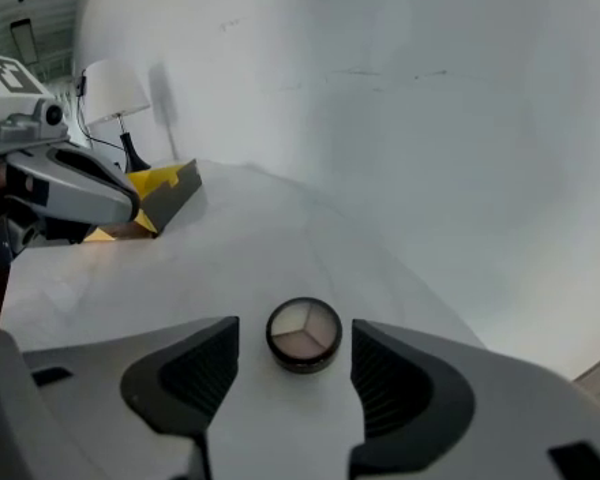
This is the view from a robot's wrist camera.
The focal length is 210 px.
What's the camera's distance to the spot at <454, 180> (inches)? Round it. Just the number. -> 9
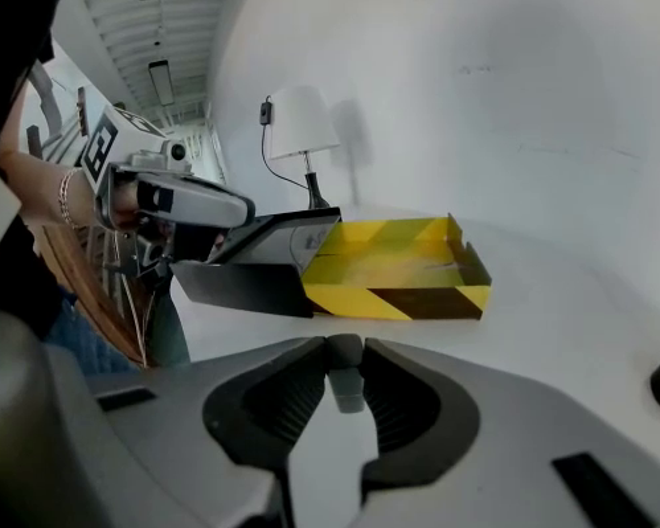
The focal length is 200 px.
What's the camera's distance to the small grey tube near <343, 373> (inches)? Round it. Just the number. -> 4
